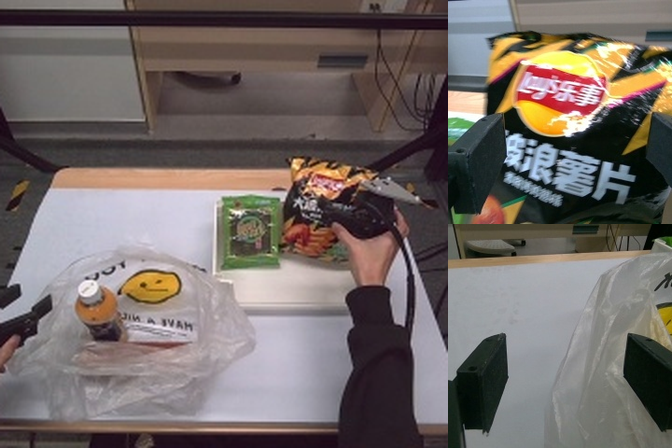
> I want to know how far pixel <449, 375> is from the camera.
208 mm
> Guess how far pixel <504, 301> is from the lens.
319 mm
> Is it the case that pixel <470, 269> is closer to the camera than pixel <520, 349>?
No
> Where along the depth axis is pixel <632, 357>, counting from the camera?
96 mm
